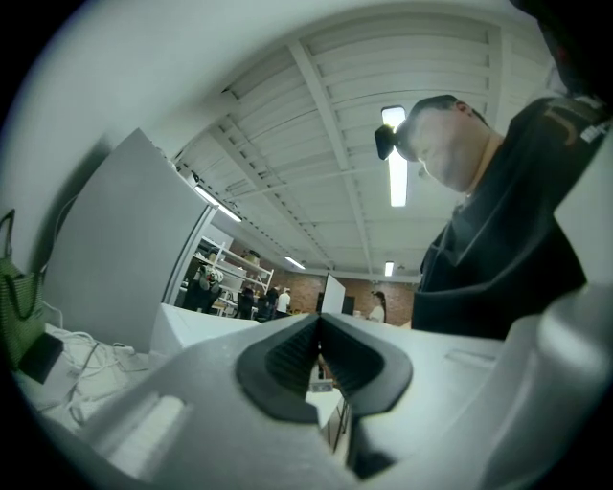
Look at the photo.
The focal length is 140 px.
The surface at [207, 330] lies at roughly 31 centimetres from the camera.
For the surface at [245, 317] versus the surface at [228, 251], the deeper object is the surface at [228, 251].
The surface at [330, 201] appears at a camera distance of 243 centimetres.
The camera is separated from the surface at [249, 209] by 316 centimetres.
From the lens, the surface at [337, 184] is about 204 centimetres away.
A straight line from the surface at [337, 184] to the surface at [281, 267] would be 377 centimetres long.
